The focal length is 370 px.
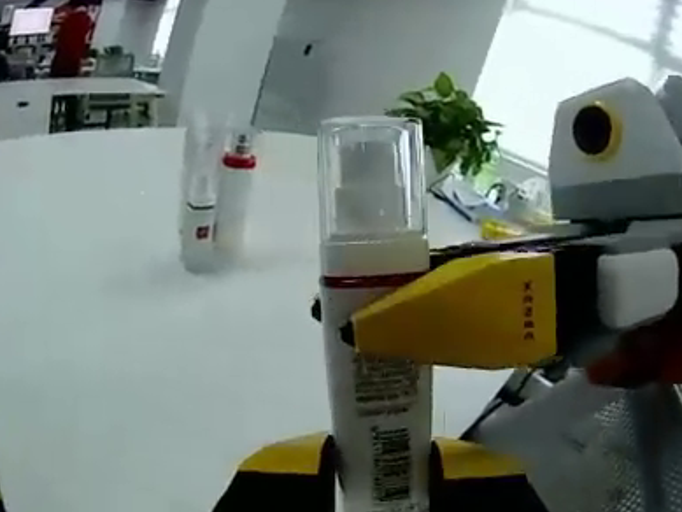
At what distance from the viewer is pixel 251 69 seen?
2736 mm

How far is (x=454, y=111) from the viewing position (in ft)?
3.510

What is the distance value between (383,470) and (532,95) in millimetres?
2699

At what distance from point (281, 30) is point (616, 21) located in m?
3.177

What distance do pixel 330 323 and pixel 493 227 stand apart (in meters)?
0.837

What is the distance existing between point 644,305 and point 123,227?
1.800 feet

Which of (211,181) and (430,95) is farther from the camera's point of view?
(430,95)

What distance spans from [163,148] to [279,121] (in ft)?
9.689

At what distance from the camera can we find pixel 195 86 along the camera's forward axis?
2.507 m

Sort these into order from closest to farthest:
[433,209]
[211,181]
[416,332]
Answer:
[416,332] → [211,181] → [433,209]

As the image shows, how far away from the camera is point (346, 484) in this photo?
0.302 feet

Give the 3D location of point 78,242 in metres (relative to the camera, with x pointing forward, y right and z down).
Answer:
(0.390, -0.340, -0.019)

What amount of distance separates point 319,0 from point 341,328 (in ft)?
12.959

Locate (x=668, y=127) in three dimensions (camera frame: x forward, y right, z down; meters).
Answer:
(0.094, 0.124, -0.052)

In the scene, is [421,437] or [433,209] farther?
[433,209]

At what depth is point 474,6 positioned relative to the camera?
2.238m

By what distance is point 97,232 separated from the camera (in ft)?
1.398

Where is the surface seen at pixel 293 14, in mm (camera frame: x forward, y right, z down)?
(3294, -556, -2529)

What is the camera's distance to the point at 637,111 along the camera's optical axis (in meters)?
0.104

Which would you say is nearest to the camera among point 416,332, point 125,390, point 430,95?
point 416,332

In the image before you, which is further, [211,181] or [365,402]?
[211,181]

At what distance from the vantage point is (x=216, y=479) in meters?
0.203

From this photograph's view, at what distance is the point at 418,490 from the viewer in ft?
0.298
